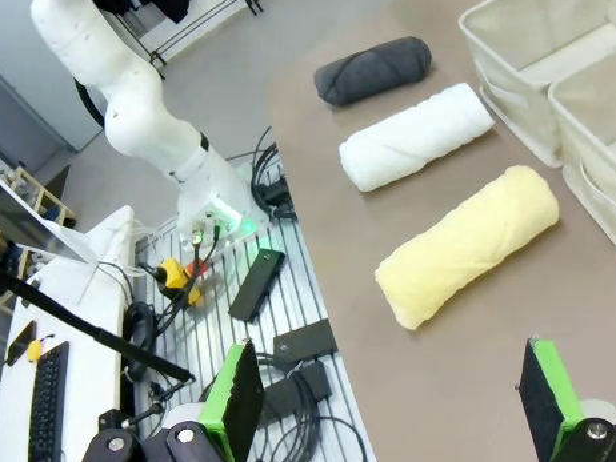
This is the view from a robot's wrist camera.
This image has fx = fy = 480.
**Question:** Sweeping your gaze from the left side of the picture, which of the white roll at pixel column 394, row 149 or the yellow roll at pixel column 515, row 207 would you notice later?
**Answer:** the yellow roll

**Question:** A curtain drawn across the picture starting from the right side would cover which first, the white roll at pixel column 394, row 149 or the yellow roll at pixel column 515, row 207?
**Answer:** the yellow roll

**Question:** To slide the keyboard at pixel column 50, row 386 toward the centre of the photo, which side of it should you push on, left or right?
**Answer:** left

